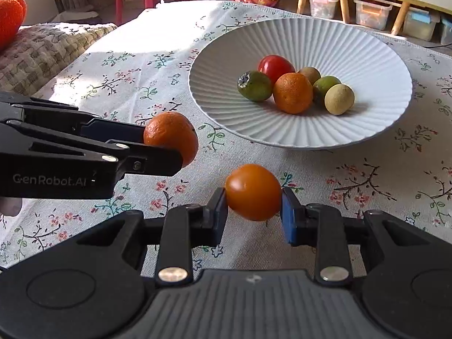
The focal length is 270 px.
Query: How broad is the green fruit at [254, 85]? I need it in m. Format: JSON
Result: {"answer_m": 0.031}
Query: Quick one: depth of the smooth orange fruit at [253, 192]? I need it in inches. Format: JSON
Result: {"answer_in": 5.2}
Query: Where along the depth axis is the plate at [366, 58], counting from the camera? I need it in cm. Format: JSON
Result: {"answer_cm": 26.9}
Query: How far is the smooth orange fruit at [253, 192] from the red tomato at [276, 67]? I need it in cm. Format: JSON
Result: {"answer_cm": 15.7}
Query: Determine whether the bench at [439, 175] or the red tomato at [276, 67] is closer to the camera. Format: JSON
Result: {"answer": "bench"}
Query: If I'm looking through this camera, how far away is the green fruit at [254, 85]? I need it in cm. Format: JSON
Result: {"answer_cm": 23.4}
